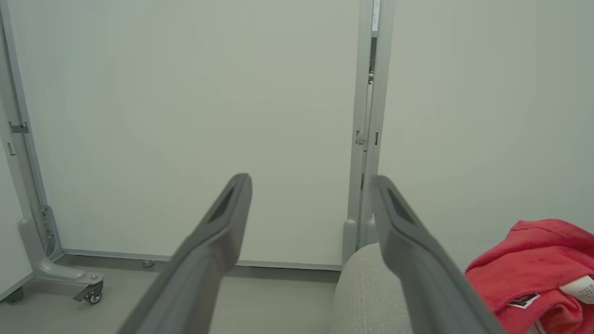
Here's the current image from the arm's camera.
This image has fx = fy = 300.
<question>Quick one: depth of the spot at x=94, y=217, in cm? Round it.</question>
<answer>I'd estimate 94 cm.</answer>
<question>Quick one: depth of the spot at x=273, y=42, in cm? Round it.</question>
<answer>I'd estimate 75 cm.</answer>
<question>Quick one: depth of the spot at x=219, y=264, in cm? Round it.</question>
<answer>I'd estimate 8 cm.</answer>
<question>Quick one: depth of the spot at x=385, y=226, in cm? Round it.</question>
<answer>I'd estimate 9 cm.</answer>
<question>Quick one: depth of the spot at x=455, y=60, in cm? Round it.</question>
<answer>I'd estimate 72 cm.</answer>
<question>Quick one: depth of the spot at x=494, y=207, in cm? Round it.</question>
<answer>I'd estimate 82 cm.</answer>
